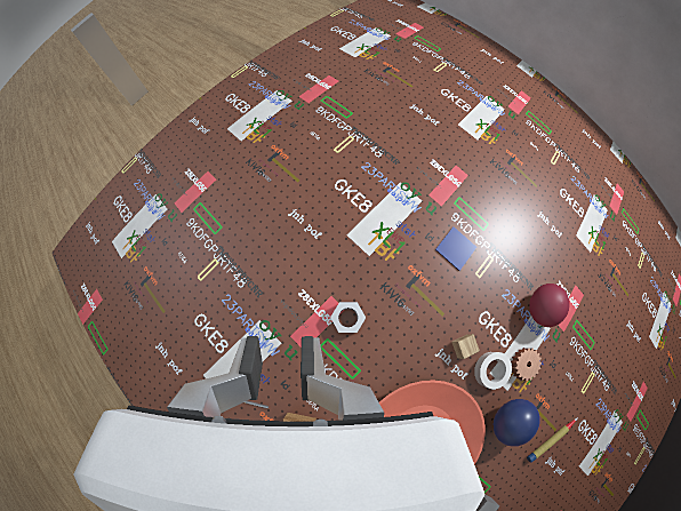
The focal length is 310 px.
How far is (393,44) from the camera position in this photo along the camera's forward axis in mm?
535

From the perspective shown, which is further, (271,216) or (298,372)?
(271,216)

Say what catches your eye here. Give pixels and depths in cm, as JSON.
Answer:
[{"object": "tile", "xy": [456, 248], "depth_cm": 42.1}, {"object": "block", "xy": [465, 345], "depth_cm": 36.7}, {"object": "ball", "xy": [517, 422], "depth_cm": 30.6}, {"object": "nut", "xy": [352, 306], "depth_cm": 38.5}, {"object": "gear", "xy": [526, 364], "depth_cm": 36.5}]

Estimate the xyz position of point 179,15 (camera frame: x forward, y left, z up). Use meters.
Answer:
(1.497, 1.093, 1.696)

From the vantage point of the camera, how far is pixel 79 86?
4.500ft

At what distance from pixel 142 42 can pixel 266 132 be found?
1978 millimetres

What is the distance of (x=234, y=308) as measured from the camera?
1.328 feet

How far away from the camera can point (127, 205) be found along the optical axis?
447mm

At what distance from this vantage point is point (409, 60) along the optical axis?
0.521m

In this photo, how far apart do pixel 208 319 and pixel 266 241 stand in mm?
139

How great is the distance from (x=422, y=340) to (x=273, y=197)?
0.293 m

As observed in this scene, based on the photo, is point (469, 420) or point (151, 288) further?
point (151, 288)

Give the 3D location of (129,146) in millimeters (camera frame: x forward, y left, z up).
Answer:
(1199, 1022, 534)

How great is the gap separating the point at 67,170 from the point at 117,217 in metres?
1.385

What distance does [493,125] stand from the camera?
0.481 meters

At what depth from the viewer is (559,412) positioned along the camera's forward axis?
0.359 m

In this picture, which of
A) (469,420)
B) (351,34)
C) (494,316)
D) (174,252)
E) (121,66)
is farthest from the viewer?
(121,66)

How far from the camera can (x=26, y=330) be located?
962mm
